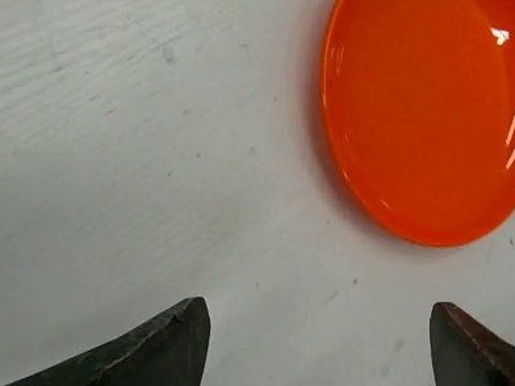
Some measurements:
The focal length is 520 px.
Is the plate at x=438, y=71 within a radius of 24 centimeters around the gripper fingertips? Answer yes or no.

Yes.

